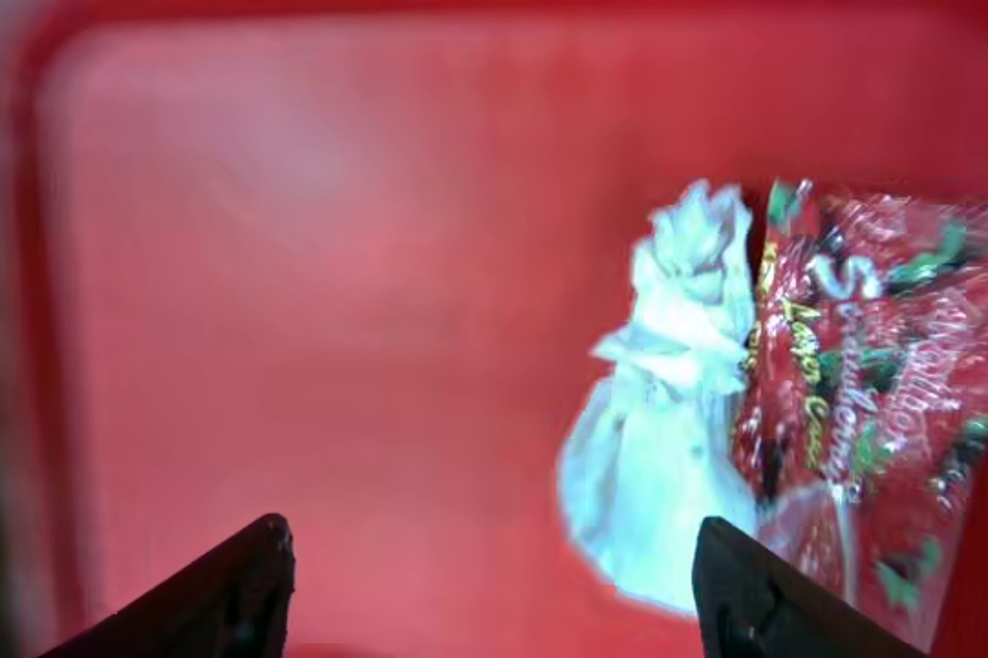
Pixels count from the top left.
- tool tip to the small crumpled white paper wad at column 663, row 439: 40 millimeters
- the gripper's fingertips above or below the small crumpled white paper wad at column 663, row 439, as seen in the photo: below
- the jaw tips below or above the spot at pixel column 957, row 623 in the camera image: above
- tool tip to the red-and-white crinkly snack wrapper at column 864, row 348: 86 millimeters
